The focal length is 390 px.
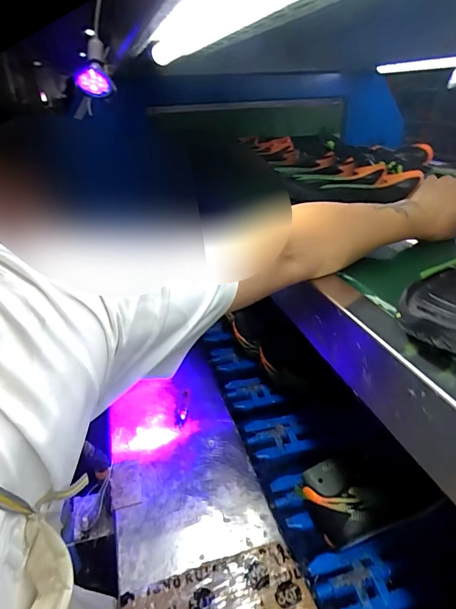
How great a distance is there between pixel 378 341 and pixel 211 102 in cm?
128.0

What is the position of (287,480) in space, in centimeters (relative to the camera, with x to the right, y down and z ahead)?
(10.5, 31.0, 67.9)

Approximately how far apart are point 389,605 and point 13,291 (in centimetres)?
60.8

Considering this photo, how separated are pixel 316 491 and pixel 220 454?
17.7 centimetres

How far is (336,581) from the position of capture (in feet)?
1.744

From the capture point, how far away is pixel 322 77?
131.6 cm

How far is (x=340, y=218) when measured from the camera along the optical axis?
1.491ft

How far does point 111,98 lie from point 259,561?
3.412 feet

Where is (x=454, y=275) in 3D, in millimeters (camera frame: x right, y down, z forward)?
(236, -30, 401)

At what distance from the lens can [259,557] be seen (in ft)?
1.735

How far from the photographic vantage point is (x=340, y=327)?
400mm

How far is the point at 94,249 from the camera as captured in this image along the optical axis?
1046mm

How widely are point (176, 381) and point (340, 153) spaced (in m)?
0.658

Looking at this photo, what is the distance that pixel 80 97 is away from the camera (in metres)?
0.983

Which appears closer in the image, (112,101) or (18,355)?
(18,355)

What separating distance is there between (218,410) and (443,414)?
22.20 inches

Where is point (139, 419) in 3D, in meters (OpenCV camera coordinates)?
(-0.177, 0.231, 0.774)

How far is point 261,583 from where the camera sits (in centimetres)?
50.2

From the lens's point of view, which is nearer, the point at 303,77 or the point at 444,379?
the point at 444,379

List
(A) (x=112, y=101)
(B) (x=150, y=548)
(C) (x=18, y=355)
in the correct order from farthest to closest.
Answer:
(A) (x=112, y=101) > (B) (x=150, y=548) > (C) (x=18, y=355)

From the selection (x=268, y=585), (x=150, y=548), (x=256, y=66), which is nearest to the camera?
(x=268, y=585)

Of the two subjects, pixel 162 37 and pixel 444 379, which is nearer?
pixel 444 379

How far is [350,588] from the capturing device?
1.734 ft
